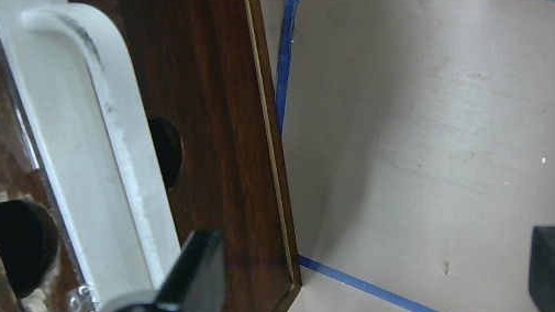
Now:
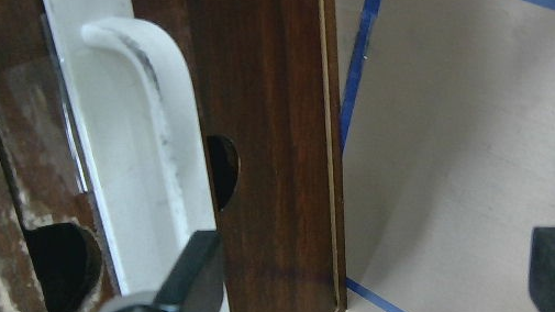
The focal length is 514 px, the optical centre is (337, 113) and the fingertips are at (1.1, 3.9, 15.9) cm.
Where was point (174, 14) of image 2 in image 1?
[106, 4]
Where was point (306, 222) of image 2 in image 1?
[253, 202]
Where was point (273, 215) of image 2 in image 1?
[220, 195]
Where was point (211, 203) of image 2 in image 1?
[160, 173]
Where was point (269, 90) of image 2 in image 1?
[204, 75]
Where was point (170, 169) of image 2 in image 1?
[117, 134]
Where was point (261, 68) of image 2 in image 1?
[193, 54]
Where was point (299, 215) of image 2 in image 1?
[246, 195]
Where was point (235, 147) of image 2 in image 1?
[177, 129]
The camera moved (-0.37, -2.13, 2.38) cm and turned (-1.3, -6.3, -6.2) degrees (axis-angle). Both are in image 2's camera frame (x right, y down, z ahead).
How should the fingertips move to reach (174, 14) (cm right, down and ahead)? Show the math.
Match in image 1: (106, 4)
Lens distortion: small
Corrected for the turn = (106, 4) rotated by (1.3, 6.3, 6.2) degrees = (183, -24)
Disparity in y = -24 - 14 = -38 px
Pixels from centre = -24 - 113 = -137 px
Depth = (focal length × move down - pixels from centre × move ahead) / disparity = (514 × (-2.13) - (-137) × 2.38) / (-38) = (-1094.82 - (-326.06)) / (-38) = -768.76 / (-38) = 20.2 cm
Right of the camera = (x - centre x) × depth / focal length = (174 - 337) × 20.2 / 514 = -6.4 cm
Down from the camera = (y - centre y) × depth / focal length = (14 - 113) × 20.2 / 514 = -3.9 cm
Offset = (right, down, depth) - fingertips = (-6.4, -3.9, 20.2) - (1.1, 3.9, 15.9) = (-7.5, -7.8, 4.3) cm
If I closed now, would that point be between the fingertips? no
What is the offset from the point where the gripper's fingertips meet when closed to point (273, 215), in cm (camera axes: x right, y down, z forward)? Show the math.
Match in image 1: (220, 195)
Lens distortion: small
Corrected for the turn = (220, 195) rotated by (1.3, 6.3, 6.2) degrees = (271, 172)
Disparity in y = 172 - 215 = -43 px
Pixels from centre = 172 - 113 = 59 px
Depth = (focal length × move down - pixels from centre × move ahead) / disparity = (514 × (-2.13) - 59 × 2.38) / (-43) = (-1094.82 - 140.42) / (-43) = -1235.24 / (-43) = 28.7 cm
Right of the camera = (x - centre x) × depth / focal length = (273 - 337) × 28.7 / 514 = -3.6 cm
Down from the camera = (y - centre y) × depth / focal length = (215 - 113) × 28.7 / 514 = 5.7 cm
Offset = (right, down, depth) - fingertips = (-3.6, 5.7, 28.7) - (1.1, 3.9, 15.9) = (-4.7, 1.8, 12.8) cm
If I closed now, would that point be between the fingertips? no
